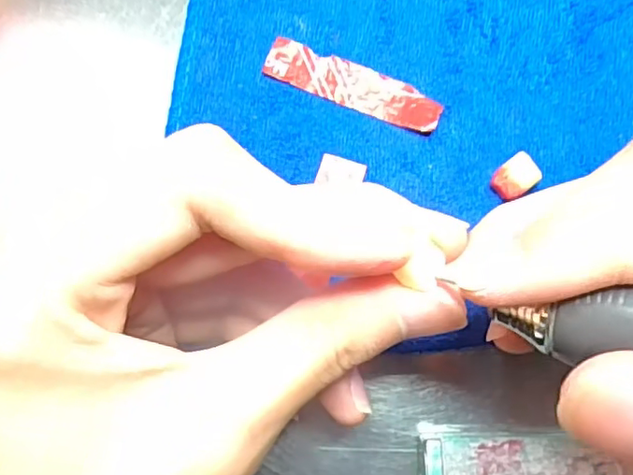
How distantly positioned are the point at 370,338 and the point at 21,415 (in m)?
0.069

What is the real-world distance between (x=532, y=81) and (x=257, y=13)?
0.093 meters

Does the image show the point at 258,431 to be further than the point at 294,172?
No

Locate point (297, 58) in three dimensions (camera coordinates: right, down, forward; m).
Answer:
(-0.006, -0.058, 0.196)

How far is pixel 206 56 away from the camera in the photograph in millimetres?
199

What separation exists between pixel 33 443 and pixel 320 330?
2.31 inches

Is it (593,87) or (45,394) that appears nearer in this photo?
(45,394)

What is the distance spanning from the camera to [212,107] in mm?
195

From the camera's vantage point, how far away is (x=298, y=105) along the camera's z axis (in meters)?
0.194

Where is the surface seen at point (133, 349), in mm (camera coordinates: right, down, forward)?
(-36, 22, 121)

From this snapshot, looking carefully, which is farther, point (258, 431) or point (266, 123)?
point (266, 123)

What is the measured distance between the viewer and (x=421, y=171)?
0.188m

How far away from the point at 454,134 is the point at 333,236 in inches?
3.37

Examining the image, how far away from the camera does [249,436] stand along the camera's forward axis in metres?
0.123

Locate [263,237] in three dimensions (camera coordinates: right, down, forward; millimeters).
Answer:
(-10, 0, 115)

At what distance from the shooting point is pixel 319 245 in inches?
4.70

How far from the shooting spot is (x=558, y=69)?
192 millimetres

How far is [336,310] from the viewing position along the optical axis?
131 mm

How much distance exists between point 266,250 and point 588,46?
0.141m

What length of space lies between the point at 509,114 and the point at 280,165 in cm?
7.5

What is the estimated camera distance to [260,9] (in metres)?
0.202
